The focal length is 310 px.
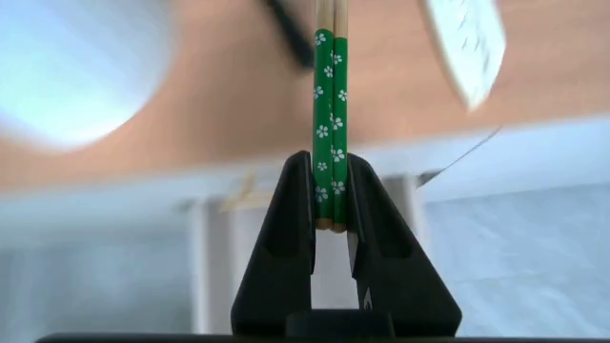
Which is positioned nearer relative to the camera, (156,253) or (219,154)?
(219,154)

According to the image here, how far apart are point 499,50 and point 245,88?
0.618 ft

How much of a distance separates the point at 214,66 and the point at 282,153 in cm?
9.3

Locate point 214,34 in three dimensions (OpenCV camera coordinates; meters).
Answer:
(-0.073, -0.113, 0.256)

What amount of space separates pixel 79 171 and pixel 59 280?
107.6 cm

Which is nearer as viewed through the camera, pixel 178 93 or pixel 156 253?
pixel 178 93

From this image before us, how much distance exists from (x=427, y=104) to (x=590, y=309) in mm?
967

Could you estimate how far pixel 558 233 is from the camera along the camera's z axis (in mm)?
835

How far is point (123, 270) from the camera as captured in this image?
1.002 metres

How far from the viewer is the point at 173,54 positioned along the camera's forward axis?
0.248 metres

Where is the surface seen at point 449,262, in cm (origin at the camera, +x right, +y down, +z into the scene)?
(40.7, 25.5, 86.4)

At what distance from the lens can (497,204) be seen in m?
0.873

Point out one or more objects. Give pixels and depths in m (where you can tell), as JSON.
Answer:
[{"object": "holder", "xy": [76, 67]}, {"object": "knife", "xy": [467, 43], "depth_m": 0.221}]

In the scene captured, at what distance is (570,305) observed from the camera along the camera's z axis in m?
0.810

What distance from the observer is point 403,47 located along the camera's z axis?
0.234 metres

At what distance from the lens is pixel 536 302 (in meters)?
0.822

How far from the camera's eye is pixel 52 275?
3.398ft
